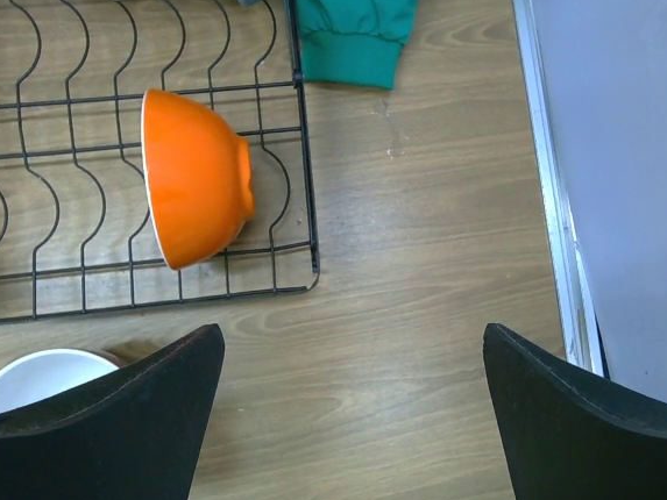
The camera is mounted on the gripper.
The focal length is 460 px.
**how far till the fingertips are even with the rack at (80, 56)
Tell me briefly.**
Still 11.3 inches.

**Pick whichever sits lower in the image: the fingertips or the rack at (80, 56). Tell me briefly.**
In the image, the fingertips appear lower than the rack at (80, 56).

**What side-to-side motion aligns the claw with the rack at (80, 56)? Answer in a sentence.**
It comes to 8.8 inches left.

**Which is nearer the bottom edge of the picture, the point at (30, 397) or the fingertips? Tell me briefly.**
The point at (30, 397) is closer to the bottom edge than the fingertips.

